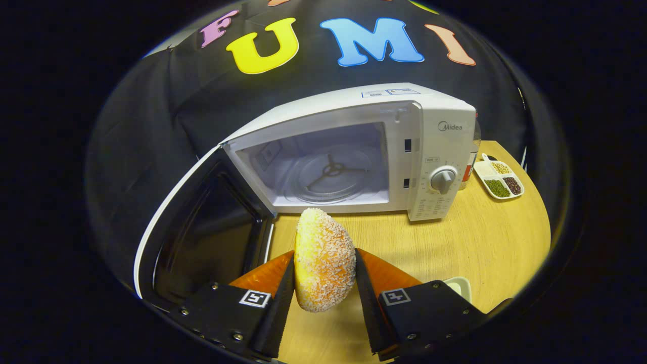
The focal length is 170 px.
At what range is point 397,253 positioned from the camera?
238 mm

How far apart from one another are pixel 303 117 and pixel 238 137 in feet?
0.400

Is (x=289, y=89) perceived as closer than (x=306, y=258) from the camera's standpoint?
No

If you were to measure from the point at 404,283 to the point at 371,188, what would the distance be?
257 millimetres

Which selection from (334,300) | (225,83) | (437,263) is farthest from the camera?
(225,83)

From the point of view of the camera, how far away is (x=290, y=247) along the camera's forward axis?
1.004 feet

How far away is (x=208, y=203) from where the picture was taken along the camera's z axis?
0.632ft

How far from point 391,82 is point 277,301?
0.634 metres

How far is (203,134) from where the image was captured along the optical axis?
1.983 ft

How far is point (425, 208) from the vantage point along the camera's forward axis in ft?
0.773

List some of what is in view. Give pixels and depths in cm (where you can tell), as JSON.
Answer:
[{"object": "glass turntable", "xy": [330, 174]}, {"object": "control dial", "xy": [443, 180], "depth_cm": 18.1}, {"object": "bun", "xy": [323, 263], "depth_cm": 10.4}]

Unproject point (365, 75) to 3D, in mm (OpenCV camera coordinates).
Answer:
(136, -422, 408)

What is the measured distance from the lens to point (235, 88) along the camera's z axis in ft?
1.564

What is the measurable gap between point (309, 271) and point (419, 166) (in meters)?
0.194

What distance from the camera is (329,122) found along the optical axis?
0.629 feet

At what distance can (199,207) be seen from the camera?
17.6cm

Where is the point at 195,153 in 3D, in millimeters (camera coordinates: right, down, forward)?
(-709, -201, 657)
